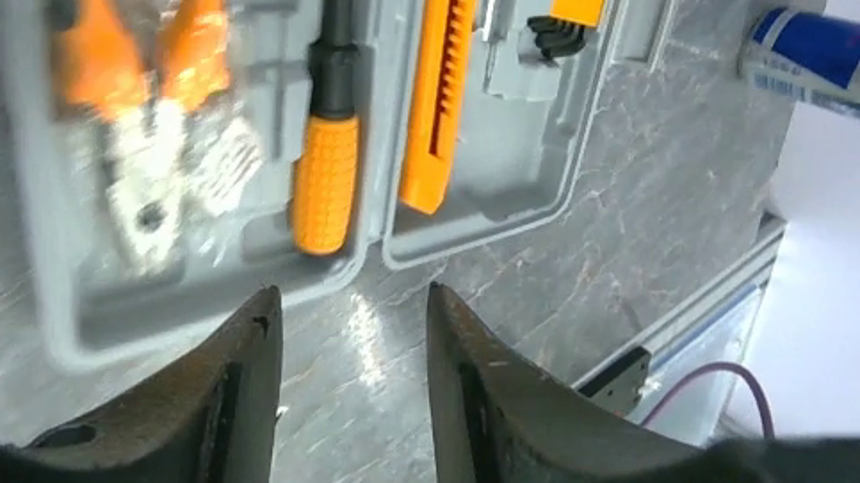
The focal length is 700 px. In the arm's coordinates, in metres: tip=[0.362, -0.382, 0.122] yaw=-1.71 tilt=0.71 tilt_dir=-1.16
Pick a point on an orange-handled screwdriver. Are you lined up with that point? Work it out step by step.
Orange-handled screwdriver: pixel (324, 170)
Where the gripper would land if it went straight down: (180, 161)
Error right in the picture: about 0.053 m
Error up in the picture: about -0.019 m
Picture right, in the arm's axes = (cos(yaw), sin(yaw)) = (cos(-1.71), sin(-1.71)) = (-0.139, -0.990)
Picture up, in the arm's axes = (-sin(yaw), cos(yaw)) = (0.990, -0.139)
Move = error right * picture right + error up * picture up = 0.053 * (-0.139, -0.990) + (-0.019) * (0.990, -0.139) = (-0.026, -0.050) m
Target = tip + move = (0.362, -0.382) + (-0.026, -0.050) = (0.336, -0.432) m
Length of the move = sqrt((-0.026)^2 + (-0.050)^2) = 0.056 m
Lined up (within 0.02 m)? 0.056 >= 0.02, so no
